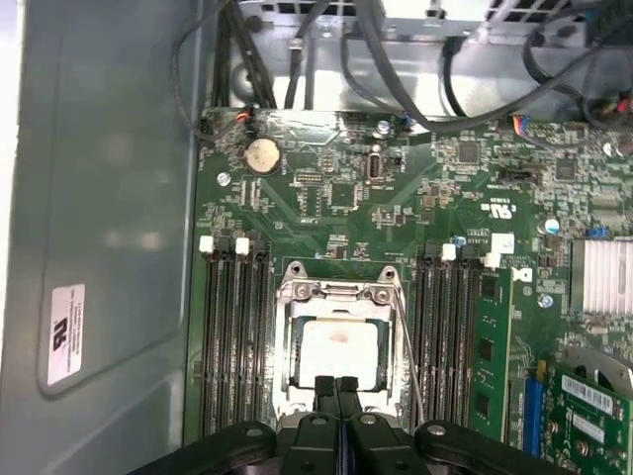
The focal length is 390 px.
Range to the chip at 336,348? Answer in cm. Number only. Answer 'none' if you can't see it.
22.4
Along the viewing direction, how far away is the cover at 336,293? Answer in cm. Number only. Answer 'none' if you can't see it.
22.8
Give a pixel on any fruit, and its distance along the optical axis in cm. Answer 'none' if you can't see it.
none
